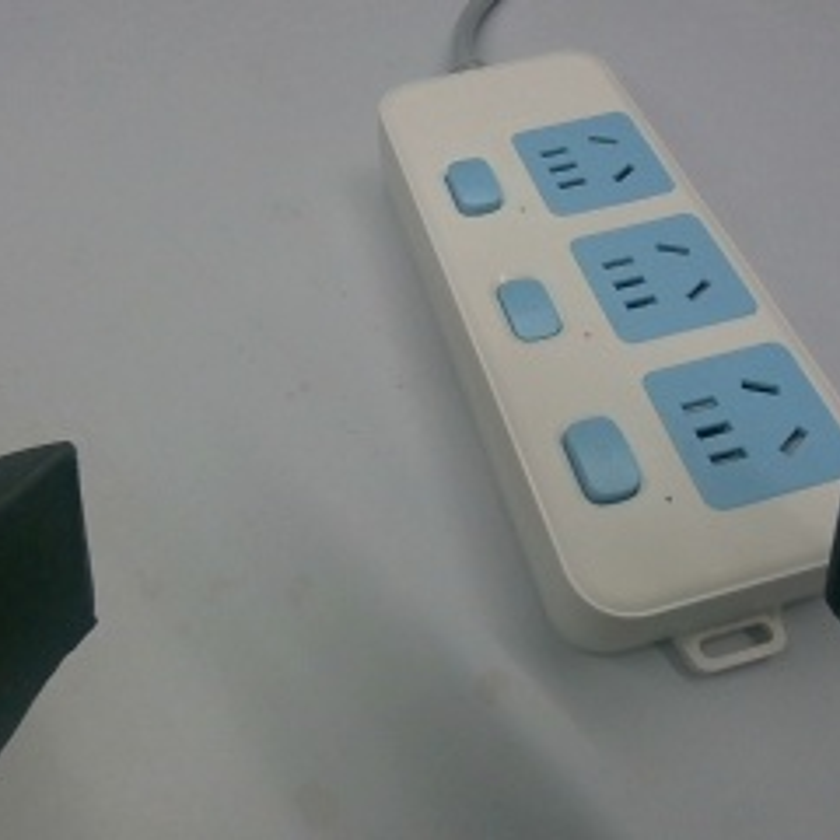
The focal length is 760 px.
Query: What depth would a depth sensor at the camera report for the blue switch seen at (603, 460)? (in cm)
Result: 15.3 centimeters
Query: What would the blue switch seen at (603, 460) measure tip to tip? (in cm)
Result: 1.8 centimeters
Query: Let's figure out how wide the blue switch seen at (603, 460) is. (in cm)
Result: 1.2 centimeters
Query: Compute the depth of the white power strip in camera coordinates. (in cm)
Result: 15.8 centimeters
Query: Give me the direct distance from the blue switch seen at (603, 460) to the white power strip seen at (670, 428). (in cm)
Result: 1.7 centimeters
